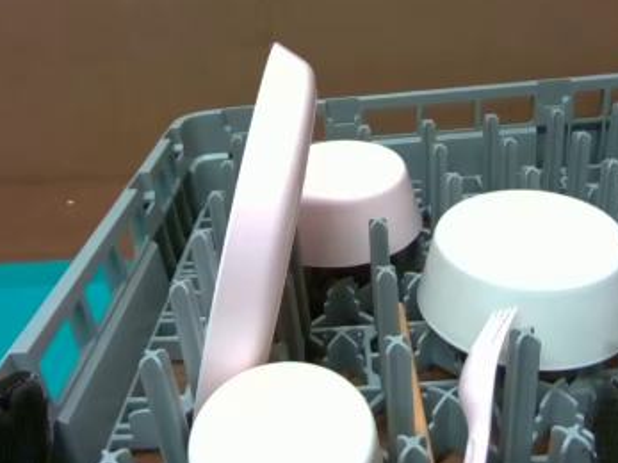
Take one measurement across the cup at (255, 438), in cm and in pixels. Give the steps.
Actual span ≈ 5.5 cm
Edge pixels: (189, 438), (378, 438)
Span in pixels = 378 - 189 = 189 px
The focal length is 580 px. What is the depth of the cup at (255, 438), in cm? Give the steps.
Depth = focal length * actual span / span in pixels = 580 * 5.5 / 189 = 16.9 cm
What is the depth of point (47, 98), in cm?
64.2
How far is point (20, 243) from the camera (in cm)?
55.5
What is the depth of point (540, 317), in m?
0.265
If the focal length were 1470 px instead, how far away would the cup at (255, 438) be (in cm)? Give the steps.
Depth = focal length * actual span / span in pixels = 1470 * 5.5 / 189 = 42.8 cm
